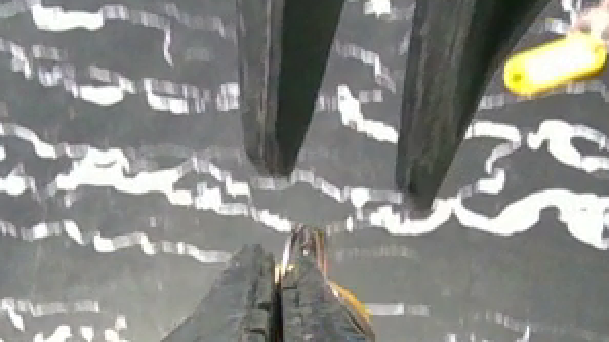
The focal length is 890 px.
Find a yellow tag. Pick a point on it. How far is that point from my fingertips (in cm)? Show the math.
Where the fingertips would meet: at (277, 268), depth ≈ 14.9 cm
Yellow tag: at (558, 62), depth ≈ 42.2 cm
Ahead = object depth − fingertip depth = 42.2 − 14.9 = 27.3 cm
Right of the fingertips ≈ 13.0 cm
Down from the fingertips ≈ -6.5 cm
Straight-line distance = √(ahead² + right² + down²) = √(27.3² + 13.0² + (-6.5)²) = 30.9 cm
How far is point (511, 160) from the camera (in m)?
0.391
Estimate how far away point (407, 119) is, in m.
0.140
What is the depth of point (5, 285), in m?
0.405
